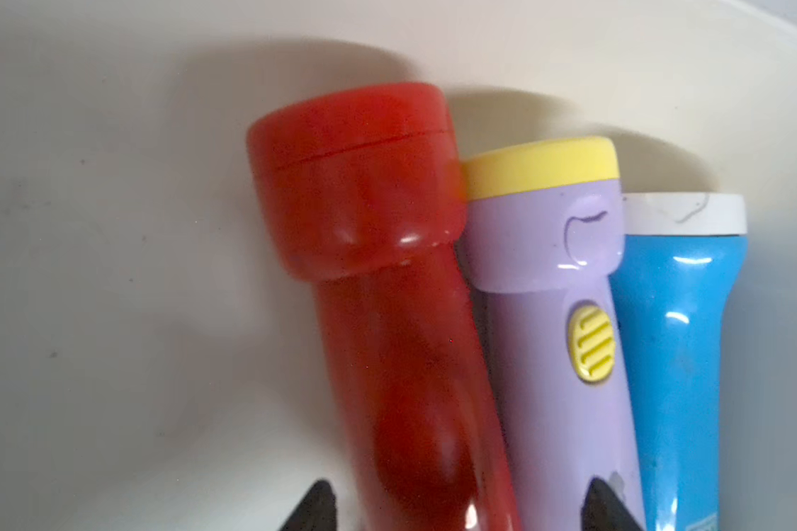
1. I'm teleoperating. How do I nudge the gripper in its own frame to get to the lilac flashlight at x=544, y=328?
Right: 0.8 inches, up: 0.6 inches and forward: 1.2 inches
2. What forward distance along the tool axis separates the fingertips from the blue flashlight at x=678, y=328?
Approx. 1.9 inches
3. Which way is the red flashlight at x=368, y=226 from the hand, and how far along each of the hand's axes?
Left: 0.7 inches, up: 1.8 inches and forward: 0.9 inches
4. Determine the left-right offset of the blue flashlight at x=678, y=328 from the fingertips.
Right: 2.5 inches
